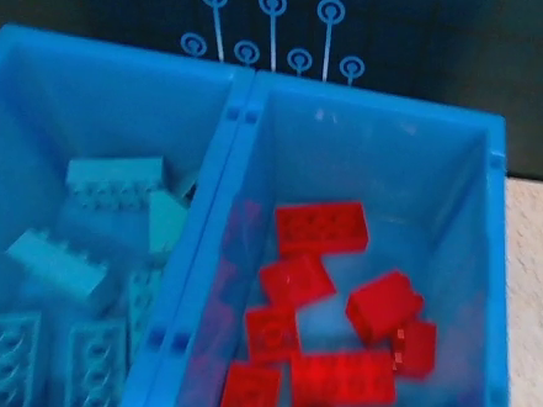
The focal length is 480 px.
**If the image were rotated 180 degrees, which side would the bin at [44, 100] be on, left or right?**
right

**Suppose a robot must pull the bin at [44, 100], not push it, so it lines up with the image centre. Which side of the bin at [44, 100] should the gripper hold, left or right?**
right

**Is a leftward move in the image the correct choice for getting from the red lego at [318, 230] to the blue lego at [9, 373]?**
yes

